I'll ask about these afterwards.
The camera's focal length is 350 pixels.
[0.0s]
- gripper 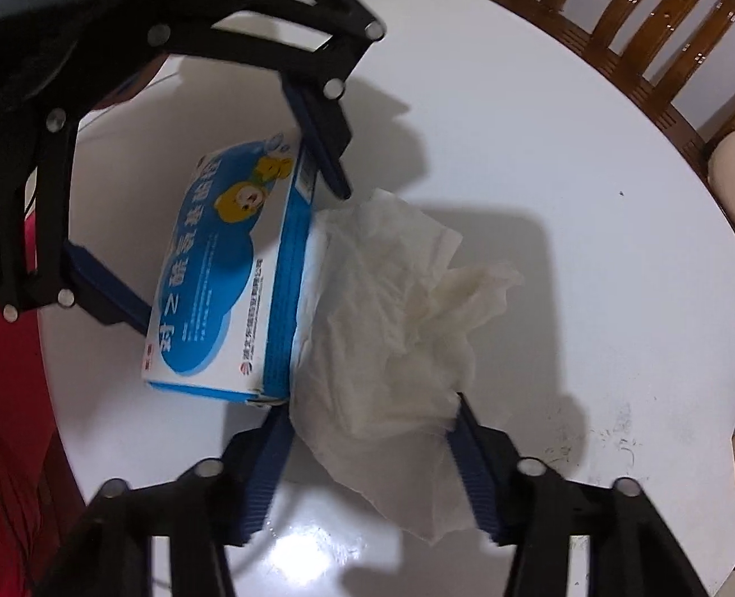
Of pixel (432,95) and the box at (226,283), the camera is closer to the box at (226,283).
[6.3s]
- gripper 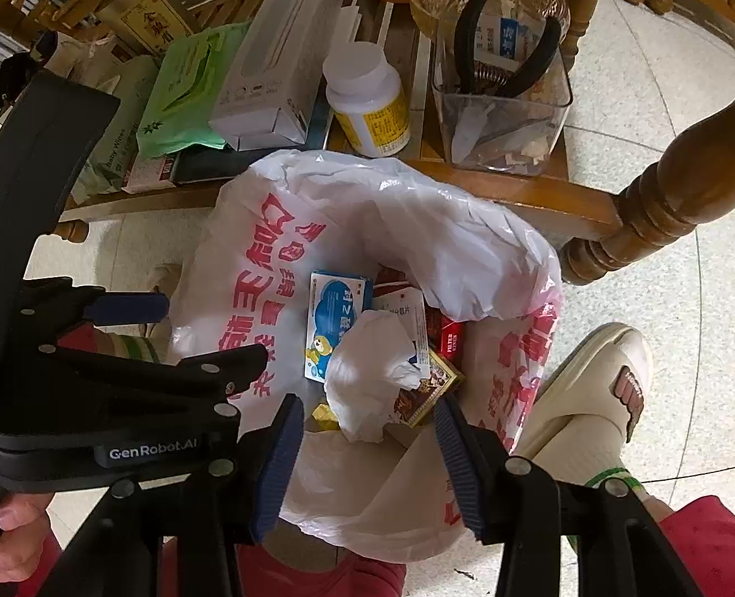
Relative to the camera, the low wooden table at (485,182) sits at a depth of 23.2 cm.
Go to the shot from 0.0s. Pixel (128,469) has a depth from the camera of 11.7 cm.
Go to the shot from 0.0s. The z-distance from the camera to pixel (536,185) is 16.1 cm.
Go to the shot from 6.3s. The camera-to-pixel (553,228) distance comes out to 25.0 cm.
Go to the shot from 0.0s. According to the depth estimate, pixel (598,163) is 16.9 cm from the camera.
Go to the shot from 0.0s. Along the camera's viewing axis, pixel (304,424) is 10.2 cm out.
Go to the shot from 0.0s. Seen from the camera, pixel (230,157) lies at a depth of 11.8 cm.
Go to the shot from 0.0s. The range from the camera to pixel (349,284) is 11.0 cm.
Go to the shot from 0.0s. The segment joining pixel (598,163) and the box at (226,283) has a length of 21.6 cm.
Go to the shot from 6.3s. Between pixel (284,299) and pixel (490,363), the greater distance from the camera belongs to pixel (284,299).
